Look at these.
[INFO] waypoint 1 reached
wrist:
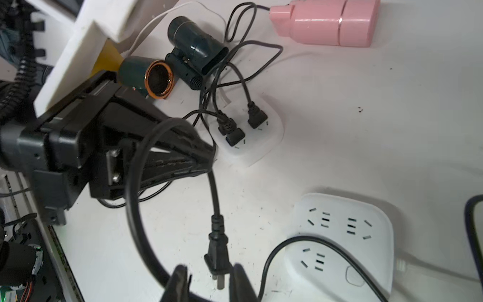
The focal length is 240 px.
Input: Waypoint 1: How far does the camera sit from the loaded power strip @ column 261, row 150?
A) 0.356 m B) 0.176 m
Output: A) 0.356 m
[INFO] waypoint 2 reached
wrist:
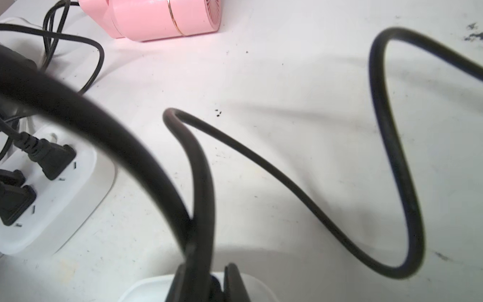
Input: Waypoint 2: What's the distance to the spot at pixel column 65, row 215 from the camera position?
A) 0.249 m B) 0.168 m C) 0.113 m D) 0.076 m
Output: B) 0.168 m
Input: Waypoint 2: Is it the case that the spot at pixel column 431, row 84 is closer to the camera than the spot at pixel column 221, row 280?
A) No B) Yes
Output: A) No
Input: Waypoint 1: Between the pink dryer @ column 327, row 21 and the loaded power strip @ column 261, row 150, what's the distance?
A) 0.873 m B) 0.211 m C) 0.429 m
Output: B) 0.211 m
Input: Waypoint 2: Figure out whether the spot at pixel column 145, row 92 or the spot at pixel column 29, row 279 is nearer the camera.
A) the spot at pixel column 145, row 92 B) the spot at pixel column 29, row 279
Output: B) the spot at pixel column 29, row 279
